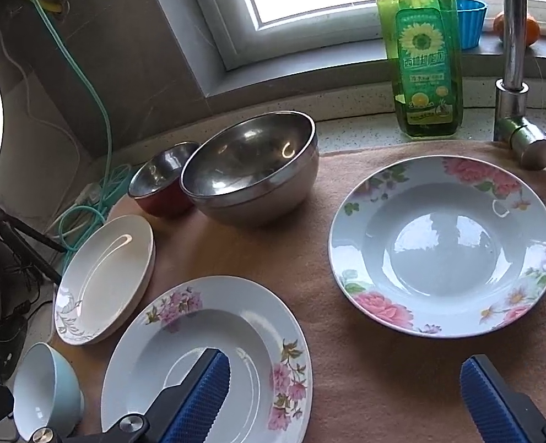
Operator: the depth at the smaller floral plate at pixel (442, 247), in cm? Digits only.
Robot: 25.0
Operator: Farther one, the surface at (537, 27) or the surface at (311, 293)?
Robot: surface at (537, 27)
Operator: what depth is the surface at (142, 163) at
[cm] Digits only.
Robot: 68.2
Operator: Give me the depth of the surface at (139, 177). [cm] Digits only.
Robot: 44.1
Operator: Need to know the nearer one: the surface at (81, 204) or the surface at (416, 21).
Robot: surface at (416, 21)
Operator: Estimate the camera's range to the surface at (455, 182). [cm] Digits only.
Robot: 27.1
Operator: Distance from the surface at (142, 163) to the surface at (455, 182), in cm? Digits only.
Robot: 60.9
